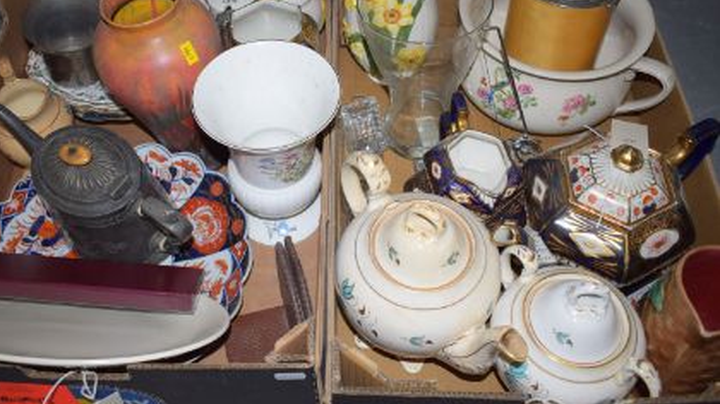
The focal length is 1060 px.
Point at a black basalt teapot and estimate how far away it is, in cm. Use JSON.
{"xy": [100, 192], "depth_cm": 109.7}
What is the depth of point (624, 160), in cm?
111.7
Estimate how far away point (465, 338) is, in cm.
105.0
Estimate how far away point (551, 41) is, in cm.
121.4
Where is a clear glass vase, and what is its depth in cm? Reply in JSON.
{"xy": [420, 43], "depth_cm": 118.6}
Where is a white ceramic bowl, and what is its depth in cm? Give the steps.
Location: (564, 88)
Edges: (475, 59), (674, 76)
Span in the image = sqrt((674 - 475)^2 + (76 - 59)^2) = 200 px
Actual span: about 23.4 cm
Distance = focal length * actual span / span in the image = 1060 * 23.4 / 200 = 124.0 cm
